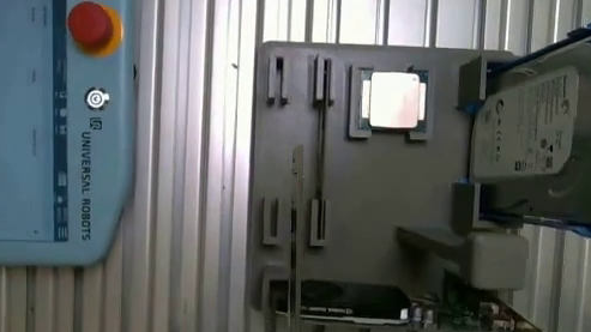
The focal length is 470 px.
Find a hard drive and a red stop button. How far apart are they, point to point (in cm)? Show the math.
Hard drive: pixel (556, 144), depth ~ 27.1 cm
Red stop button: pixel (90, 24), depth ~ 31.9 cm
Offset across the image ~ 30.0 cm
Depth offset = 31.9 - 27.1 = 4.8 cm
Straight-line distance = sqrt(offset across the image**2 + depth offset**2) = sqrt(30.0**2 + 4.8**2) = 30.4 cm
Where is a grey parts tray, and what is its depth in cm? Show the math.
Pixel: (374, 180)
Edges: (251, 174), (454, 182)
Size in pixels = sqrt((454 - 251)**2 + (182 - 174)**2) = 203 px
Physical size ~ 16.4 cm
Depth = focal length * physical size / size in pixels = 470 * 16.4 / 203 = 38.0 cm
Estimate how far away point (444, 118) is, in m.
0.377
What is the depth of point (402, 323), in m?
0.312
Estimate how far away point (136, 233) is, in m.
0.388
